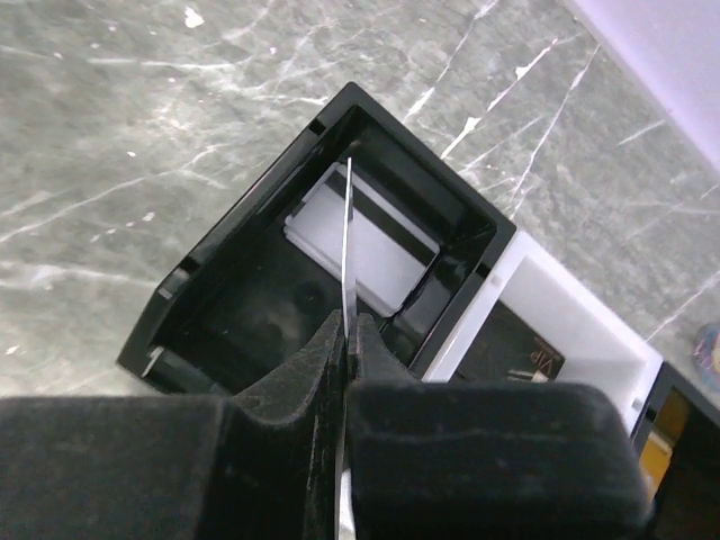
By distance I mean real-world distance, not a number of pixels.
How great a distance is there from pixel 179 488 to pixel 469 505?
0.76 inches

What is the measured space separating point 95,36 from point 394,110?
0.20m

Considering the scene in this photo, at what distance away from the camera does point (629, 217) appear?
373 millimetres

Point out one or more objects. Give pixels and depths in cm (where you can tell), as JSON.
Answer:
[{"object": "tray", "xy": [241, 224], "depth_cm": 19.9}, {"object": "thin white card", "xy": [350, 237]}]

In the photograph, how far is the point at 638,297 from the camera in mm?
363

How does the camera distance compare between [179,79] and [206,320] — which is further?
[179,79]

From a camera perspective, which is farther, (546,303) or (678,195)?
(678,195)

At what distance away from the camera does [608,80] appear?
39.1cm

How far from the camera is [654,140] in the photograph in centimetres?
39.7

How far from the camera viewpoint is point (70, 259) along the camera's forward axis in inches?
9.63

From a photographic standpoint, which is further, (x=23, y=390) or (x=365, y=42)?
(x=365, y=42)

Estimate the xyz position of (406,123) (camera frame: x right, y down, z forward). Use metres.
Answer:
(0.028, -0.105, 0.322)

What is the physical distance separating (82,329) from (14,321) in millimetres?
33

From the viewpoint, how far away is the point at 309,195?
273 mm

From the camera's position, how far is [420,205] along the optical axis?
269mm

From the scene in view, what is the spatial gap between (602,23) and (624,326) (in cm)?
29.9

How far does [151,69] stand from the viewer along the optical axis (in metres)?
0.27

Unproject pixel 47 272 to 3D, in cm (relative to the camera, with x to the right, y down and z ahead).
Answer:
(-17.6, 0.3, 24.0)
